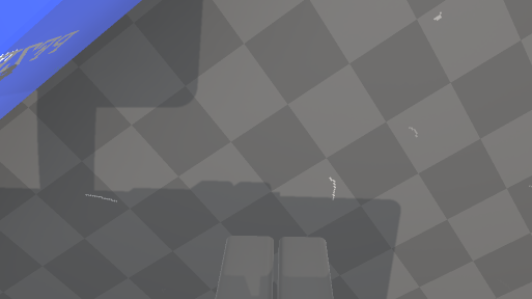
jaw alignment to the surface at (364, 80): Right 0.025 metres and up 0.034 metres.
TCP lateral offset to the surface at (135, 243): Left 0.050 metres.
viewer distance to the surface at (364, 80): 0.119 metres.
